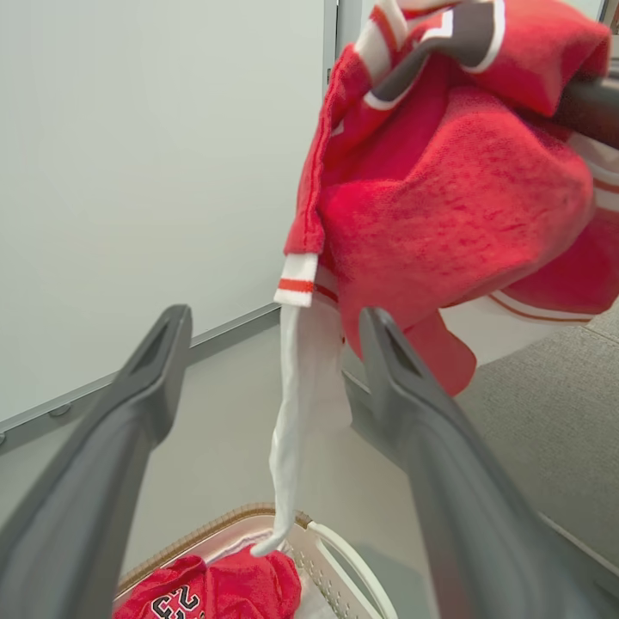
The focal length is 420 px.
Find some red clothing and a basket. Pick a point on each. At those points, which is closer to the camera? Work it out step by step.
Red clothing: at (246, 587), depth: about 37.5 cm
Basket: at (238, 530), depth: about 42.4 cm
Comparison: 37.5 < 42.4
Closer: red clothing
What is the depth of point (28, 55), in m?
0.456
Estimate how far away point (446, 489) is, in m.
0.066
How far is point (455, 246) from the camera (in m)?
0.123
